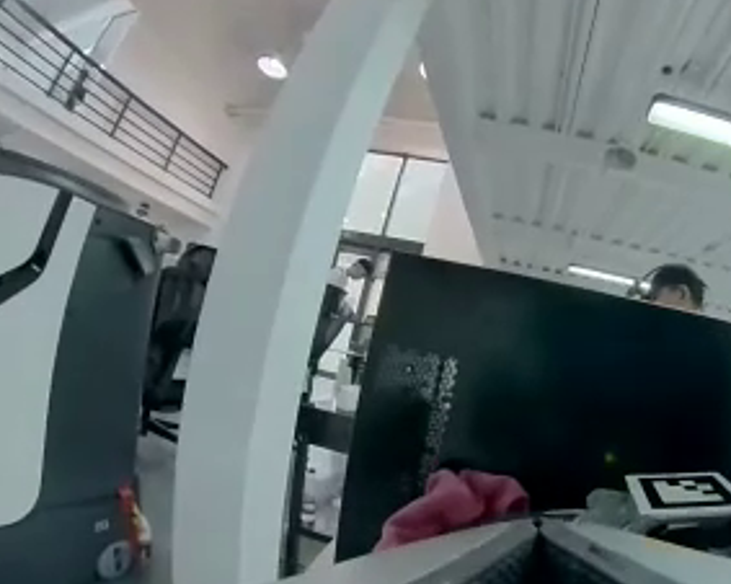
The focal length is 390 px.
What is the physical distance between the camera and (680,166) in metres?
2.183

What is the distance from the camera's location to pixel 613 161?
1997 millimetres

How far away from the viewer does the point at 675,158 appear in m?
2.195

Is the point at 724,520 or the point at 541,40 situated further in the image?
the point at 541,40

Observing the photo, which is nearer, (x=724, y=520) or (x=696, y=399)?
(x=724, y=520)

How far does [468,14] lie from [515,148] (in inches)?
43.36

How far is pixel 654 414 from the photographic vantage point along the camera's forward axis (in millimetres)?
234

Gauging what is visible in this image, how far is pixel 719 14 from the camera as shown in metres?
1.117

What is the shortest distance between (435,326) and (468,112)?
2.629m

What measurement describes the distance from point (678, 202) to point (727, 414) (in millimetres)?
3464

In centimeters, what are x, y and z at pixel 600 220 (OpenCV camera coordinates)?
(236.4, -81.0, 354.4)

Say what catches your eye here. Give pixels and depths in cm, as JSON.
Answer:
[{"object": "cloth", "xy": [453, 510], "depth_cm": 24.9}, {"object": "fridge", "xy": [574, 417], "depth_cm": 25.6}]

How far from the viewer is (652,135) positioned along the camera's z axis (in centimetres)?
211.3

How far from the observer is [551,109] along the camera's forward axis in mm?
2389

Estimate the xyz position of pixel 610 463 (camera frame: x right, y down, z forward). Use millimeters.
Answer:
(180, 135, 241)

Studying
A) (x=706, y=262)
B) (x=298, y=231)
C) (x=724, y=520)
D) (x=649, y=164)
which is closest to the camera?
(x=724, y=520)

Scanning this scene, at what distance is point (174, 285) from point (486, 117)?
2327 mm

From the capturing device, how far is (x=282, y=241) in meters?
1.125
